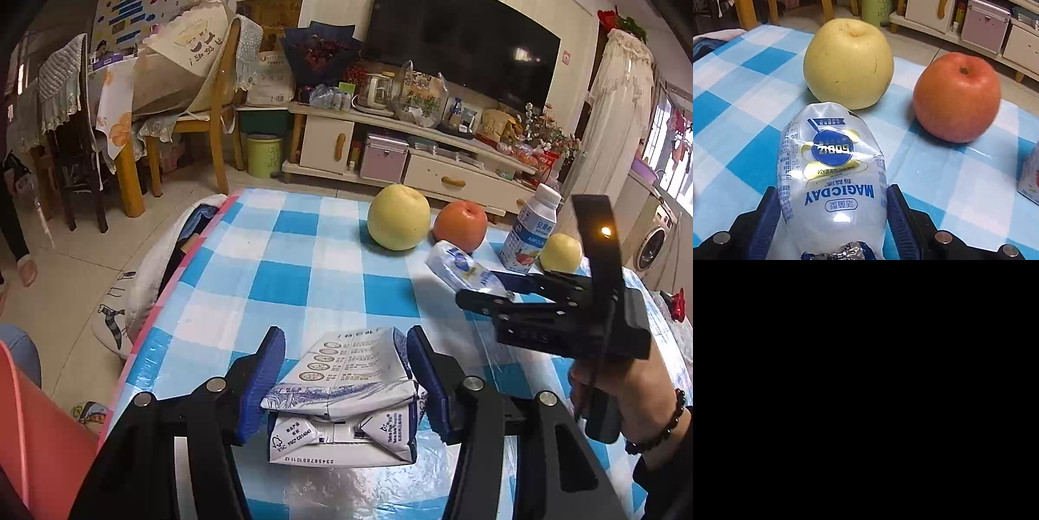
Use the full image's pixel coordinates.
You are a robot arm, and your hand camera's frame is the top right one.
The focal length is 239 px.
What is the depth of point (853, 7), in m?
1.441
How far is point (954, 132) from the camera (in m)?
0.166
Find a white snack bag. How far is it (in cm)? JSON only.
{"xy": [832, 180], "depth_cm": 11.1}
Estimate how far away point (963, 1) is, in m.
0.949
